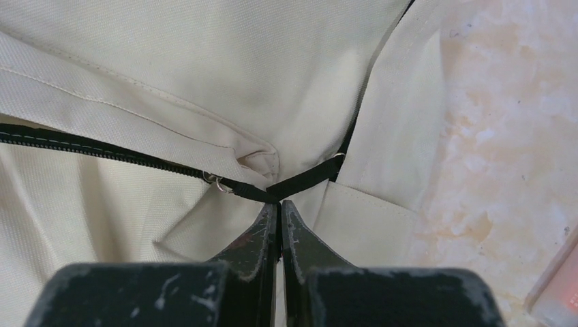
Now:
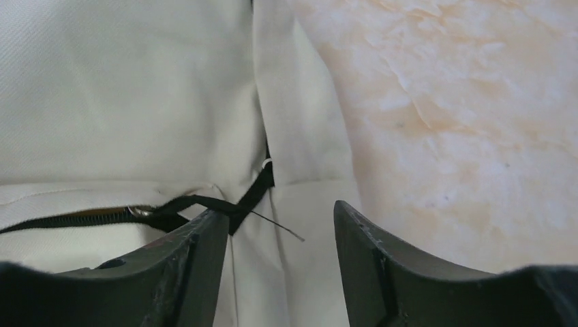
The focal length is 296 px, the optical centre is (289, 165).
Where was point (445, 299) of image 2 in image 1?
on the gripper
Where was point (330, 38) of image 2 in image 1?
out of view
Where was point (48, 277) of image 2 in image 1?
on the gripper
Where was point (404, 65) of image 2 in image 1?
out of view
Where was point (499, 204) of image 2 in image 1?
[525, 24]
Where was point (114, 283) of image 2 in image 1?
on the gripper
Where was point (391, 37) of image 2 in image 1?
out of view
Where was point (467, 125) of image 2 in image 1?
out of view
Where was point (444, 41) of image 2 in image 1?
out of view
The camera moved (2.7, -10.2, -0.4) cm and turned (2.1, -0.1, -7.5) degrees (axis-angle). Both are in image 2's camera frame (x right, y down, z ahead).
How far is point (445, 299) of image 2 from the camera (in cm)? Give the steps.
Same point in image 1: it moves with the camera, so can't triangulate
Depth ≈ 4.7 cm
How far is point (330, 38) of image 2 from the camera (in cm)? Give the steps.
Same point in image 1: out of view, so can't triangulate
Depth ≈ 24.5 cm
